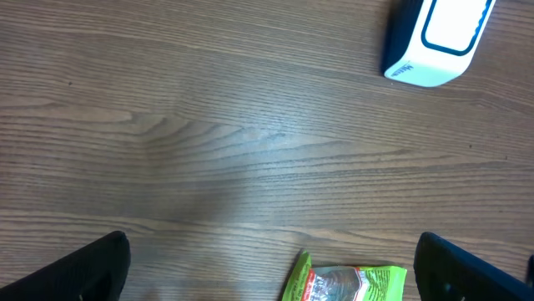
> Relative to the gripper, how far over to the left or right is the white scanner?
19.8 centimeters to the right
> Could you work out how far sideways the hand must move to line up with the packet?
8.6 centimeters to the right
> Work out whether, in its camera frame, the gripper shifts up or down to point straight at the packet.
down
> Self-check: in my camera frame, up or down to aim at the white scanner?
up
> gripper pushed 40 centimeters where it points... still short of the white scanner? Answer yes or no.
no
